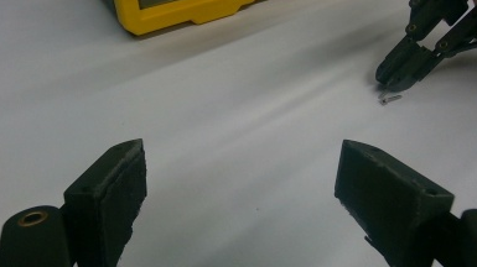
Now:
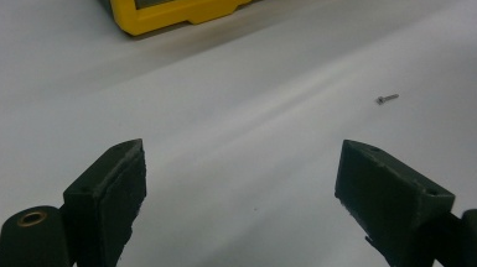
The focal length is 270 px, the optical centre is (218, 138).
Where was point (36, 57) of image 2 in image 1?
[40, 56]
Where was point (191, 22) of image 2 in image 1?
[194, 22]
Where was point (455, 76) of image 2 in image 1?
[460, 77]
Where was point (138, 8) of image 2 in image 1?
[141, 7]
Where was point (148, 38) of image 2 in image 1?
[150, 38]
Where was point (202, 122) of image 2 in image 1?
[204, 122]
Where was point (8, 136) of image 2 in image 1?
[11, 135]
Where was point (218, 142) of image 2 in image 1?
[220, 142]
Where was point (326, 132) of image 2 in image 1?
[328, 133]
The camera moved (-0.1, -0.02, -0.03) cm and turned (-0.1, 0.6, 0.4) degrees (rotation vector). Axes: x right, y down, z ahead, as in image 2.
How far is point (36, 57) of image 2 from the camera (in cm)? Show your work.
Same point in image 1: (40, 56)
Lens distortion: small
Corrected for the turn = (40, 56) rotated by (0.1, -0.6, -0.4) degrees = (35, 56)
Parallax in x = 35 − 36 = -1 px, too small to triangulate
Depth by eye ≈ 25.7 cm
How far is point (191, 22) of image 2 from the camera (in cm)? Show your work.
Same point in image 1: (194, 22)
Lens distortion: small
Corrected for the turn = (194, 22) rotated by (0.1, -0.6, -0.4) degrees = (190, 22)
Parallax in x = 190 − 191 = -1 px, too small to triangulate
Depth by eye ≈ 29.7 cm
